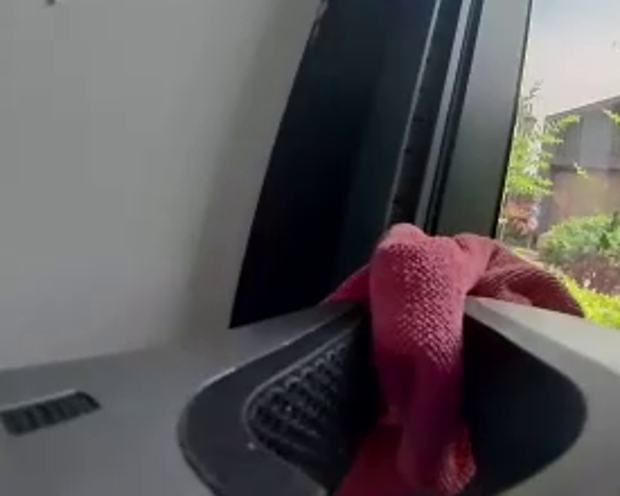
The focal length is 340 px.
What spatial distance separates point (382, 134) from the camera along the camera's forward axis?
0.457 ft

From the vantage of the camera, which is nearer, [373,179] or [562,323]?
[562,323]

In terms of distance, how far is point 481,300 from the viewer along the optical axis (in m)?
0.092

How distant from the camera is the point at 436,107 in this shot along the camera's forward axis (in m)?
0.133

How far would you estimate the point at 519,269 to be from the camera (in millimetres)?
104

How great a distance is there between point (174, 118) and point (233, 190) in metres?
0.038

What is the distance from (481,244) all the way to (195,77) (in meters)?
0.127

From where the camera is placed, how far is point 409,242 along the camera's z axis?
0.303 feet

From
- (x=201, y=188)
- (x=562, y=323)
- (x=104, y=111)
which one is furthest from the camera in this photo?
(x=201, y=188)

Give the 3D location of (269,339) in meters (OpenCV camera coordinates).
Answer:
(-0.010, 0.022, 0.088)

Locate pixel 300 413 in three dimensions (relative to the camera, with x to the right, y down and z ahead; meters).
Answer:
(-0.003, 0.039, 0.084)

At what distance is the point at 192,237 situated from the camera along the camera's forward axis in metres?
0.148

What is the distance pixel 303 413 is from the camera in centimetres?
8.4

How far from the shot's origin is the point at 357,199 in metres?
0.151

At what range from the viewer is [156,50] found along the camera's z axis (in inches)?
4.72

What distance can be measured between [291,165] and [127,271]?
0.264 ft

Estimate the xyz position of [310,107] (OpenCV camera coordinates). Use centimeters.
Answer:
(-0.2, -6.3, 14.9)

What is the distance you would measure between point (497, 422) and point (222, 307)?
4.61 inches

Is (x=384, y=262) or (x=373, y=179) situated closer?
(x=384, y=262)

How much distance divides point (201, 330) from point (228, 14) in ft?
0.442

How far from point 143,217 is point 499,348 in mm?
130

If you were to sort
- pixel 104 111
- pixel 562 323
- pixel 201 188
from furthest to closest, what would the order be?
pixel 201 188
pixel 104 111
pixel 562 323

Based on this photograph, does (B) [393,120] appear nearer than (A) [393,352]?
No
